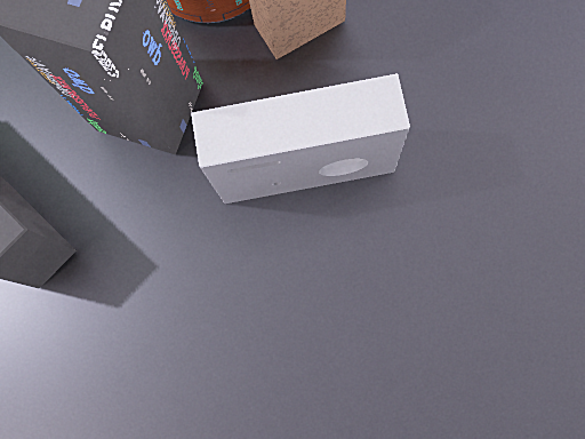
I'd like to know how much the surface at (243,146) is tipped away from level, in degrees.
0 degrees
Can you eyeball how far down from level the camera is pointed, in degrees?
77 degrees
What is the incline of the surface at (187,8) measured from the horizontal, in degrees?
90 degrees
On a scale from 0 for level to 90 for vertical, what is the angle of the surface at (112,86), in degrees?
90 degrees
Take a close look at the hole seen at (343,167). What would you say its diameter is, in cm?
2.2 cm
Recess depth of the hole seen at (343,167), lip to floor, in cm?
0.4 cm
